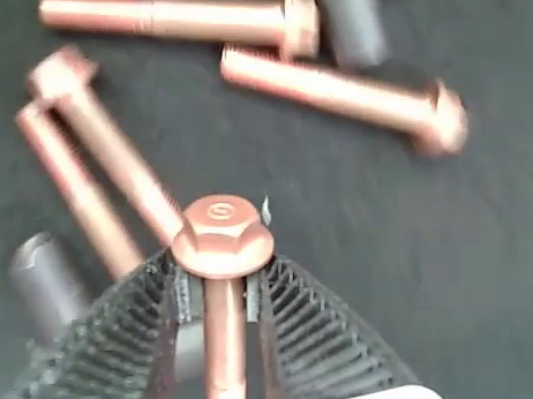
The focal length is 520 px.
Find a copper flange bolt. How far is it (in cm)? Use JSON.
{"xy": [283, 23], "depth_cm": 14.4}
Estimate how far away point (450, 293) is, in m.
0.191
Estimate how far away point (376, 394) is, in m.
0.083
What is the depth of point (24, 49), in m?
0.146
